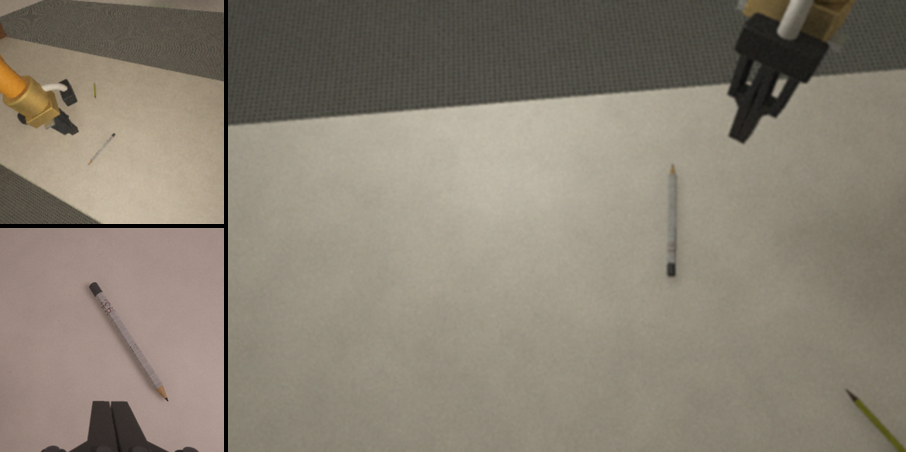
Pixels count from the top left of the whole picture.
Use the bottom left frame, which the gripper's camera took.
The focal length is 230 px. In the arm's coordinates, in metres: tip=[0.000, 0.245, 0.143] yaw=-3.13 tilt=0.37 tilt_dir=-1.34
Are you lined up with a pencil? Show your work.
Pencil: at (128, 340)
Spot straight below the gripper: (109, 405)
Error right in the image ≈ 0.018 m
Error up in the image ≈ 0.060 m
Image right, in the arm's axes = (cos(yaw), sin(yaw)) = (cos(-3.13), sin(-3.13)) = (-1.000, -0.012)
Image up, in the arm's axes = (-sin(yaw), cos(yaw)) = (0.012, -1.000)
Move = error right × image right + error up × image up = 0.018 × (-1.000, -0.012) + 0.060 × (0.012, -1.000) = (-0.017, -0.060) m
New position = tip + move = (0.000, 0.245) + (-0.017, -0.060) = (-0.017, 0.185) m
Length of the move = √((-0.017)² + (-0.060)²) = 0.062 m
Lined up (within 0.02 m)? 0.062 ≥ 0.02, so no
